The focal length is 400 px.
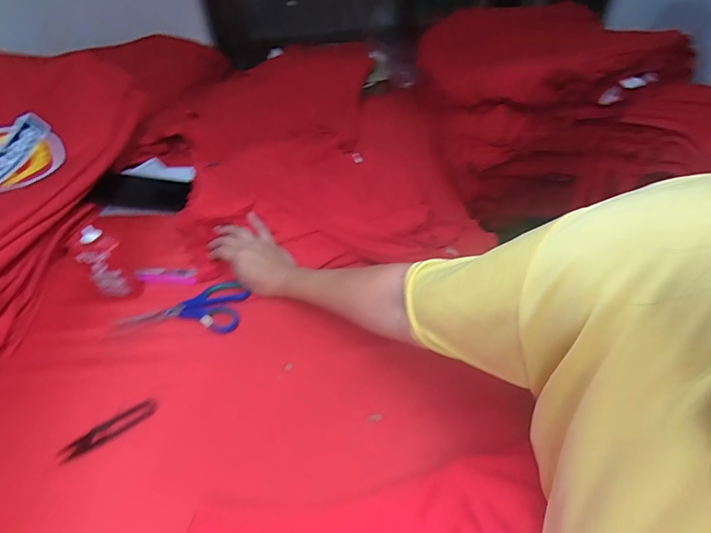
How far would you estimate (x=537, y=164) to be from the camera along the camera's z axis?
0.823 m

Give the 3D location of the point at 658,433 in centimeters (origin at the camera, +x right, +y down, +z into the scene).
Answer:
(14.4, 7.9, 18.9)

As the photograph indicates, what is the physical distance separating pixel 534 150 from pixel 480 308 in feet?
2.087

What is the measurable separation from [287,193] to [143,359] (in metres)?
0.327

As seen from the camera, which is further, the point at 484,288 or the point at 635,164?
the point at 635,164

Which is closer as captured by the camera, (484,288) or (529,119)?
(484,288)

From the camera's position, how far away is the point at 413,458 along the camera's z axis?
0.419 metres

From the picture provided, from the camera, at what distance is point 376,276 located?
44.4 centimetres

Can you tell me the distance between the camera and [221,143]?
806 mm

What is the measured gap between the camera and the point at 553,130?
2.566ft

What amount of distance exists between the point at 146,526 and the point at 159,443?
0.080 meters

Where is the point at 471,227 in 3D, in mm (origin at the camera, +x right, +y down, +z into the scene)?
(195, -67, 671)

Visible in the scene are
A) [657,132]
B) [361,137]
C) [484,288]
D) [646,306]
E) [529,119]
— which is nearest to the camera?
[646,306]

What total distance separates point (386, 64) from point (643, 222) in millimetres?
982

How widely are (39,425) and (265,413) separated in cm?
25.2

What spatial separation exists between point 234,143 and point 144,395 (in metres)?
0.518

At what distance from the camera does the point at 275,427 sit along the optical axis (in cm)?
44.9

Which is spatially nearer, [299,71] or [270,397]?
[270,397]

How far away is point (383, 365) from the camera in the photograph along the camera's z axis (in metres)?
0.501

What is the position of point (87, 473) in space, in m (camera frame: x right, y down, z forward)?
(-0.281, 0.217, 0.417)

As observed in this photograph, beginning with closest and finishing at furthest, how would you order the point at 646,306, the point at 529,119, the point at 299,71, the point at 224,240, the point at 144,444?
the point at 646,306 < the point at 144,444 < the point at 224,240 < the point at 529,119 < the point at 299,71

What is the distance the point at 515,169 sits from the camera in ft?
2.750

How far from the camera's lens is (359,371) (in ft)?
1.636
